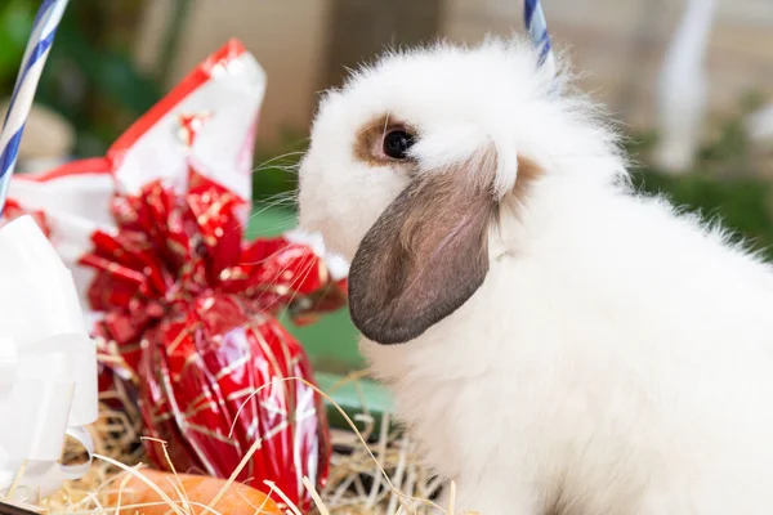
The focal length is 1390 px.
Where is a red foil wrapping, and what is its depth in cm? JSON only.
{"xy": [213, 336], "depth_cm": 53.3}
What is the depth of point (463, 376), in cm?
43.1
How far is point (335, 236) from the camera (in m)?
0.45
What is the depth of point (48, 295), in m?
0.47
